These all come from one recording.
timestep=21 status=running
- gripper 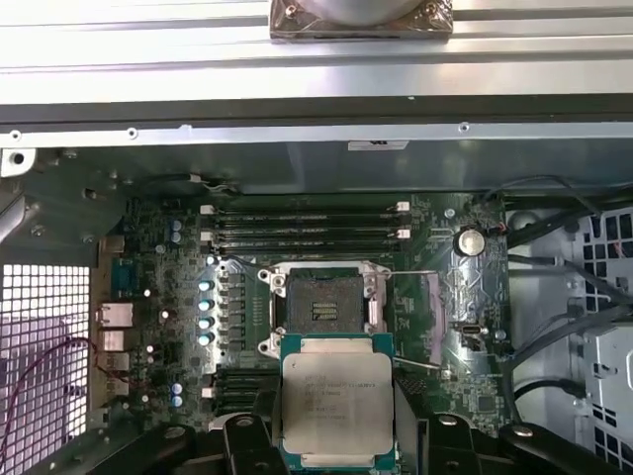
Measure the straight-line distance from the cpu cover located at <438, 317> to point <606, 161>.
Looks like 0.151 m.
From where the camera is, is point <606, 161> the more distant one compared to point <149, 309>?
No.
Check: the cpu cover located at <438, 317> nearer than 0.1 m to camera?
No.
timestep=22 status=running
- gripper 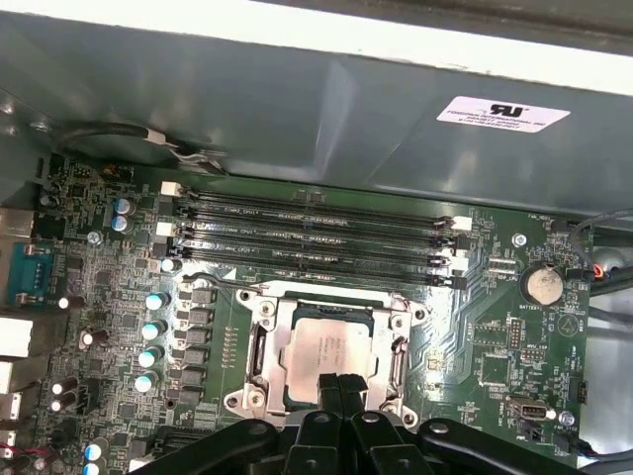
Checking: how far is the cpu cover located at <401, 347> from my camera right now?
Depth: 0.205 m.
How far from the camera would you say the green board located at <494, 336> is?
Its depth is about 0.214 m.
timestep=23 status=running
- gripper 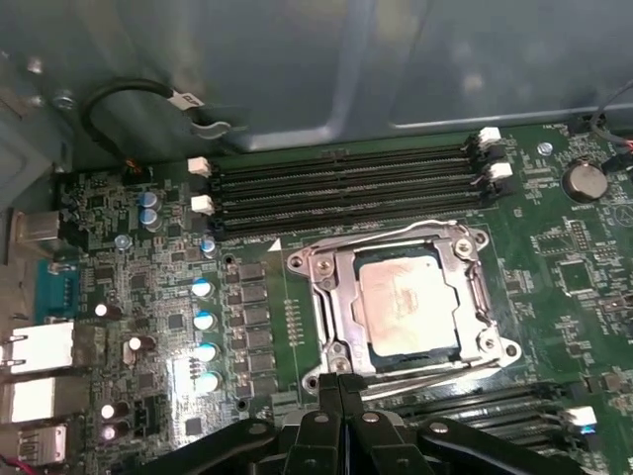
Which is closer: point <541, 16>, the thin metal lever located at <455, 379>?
Point <541, 16> is closest.
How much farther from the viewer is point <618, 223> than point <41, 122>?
Just about 0.063 m.
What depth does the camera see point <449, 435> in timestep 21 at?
About 0.104 m.
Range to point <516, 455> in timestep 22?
Approximately 0.095 m.
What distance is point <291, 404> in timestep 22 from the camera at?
I'd say 0.201 m.
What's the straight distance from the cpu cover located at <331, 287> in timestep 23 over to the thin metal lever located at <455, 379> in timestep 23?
About 0.070 m apart.
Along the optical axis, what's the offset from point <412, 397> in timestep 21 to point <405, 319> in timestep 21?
About 0.170 m further away.
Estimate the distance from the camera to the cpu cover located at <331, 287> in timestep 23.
Approximately 0.185 m.
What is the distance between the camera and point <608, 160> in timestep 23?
Point <608, 160> in timestep 23 sits about 0.211 m away.
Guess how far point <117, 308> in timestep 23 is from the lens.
0.178 m, roughly.
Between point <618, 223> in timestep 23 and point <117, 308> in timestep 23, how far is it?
Approximately 0.257 m.
